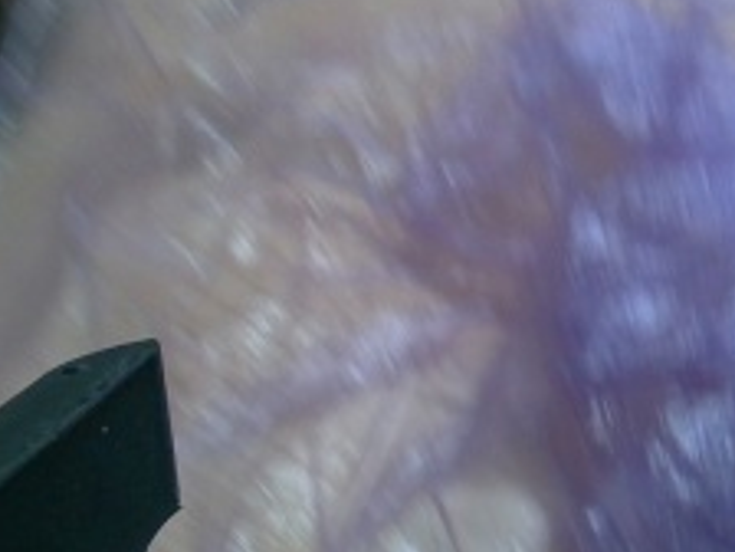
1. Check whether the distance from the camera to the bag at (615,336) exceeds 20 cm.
no
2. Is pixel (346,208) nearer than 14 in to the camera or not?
yes
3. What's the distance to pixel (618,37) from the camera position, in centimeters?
Looks like 20.6 cm.
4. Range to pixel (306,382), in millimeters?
160 mm, roughly.
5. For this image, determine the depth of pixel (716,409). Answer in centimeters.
14.3 cm or so.
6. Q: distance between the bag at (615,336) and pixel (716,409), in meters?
It comes to 0.027 m.
